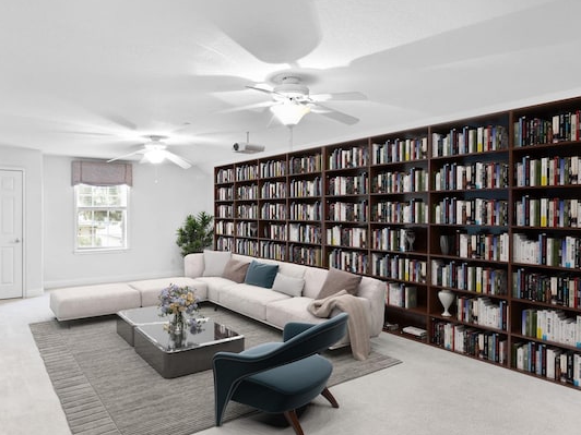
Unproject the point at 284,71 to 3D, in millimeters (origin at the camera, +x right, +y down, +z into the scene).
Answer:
(-50, -1153, 3323)

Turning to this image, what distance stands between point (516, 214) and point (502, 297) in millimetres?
758

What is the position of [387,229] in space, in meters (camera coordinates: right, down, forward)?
(1.11, 0.14, 4.91)

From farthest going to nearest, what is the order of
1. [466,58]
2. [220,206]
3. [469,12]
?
[220,206] > [466,58] > [469,12]

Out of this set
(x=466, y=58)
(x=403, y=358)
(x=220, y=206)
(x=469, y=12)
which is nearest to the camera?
(x=469, y=12)

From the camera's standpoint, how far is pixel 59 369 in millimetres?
3655

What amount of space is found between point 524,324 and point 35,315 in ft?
18.9

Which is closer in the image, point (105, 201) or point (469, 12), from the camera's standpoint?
point (469, 12)

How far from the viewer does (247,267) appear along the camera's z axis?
6.06 meters

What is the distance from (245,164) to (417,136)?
127 inches

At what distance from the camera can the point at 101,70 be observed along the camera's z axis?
3.28m

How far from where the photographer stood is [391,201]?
5.20m

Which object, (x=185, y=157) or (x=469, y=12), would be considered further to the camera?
(x=185, y=157)

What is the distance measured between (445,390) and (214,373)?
1.83 metres

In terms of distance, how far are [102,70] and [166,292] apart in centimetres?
198

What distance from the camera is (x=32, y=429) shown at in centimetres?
266

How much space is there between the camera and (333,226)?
574 cm

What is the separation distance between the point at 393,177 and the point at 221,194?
3.88 metres

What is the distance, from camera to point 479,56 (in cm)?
304

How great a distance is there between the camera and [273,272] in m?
5.61

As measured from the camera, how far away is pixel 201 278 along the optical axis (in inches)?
251

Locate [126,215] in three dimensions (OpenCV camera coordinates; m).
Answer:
(-3.31, -0.04, 8.38)

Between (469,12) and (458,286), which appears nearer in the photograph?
(469,12)
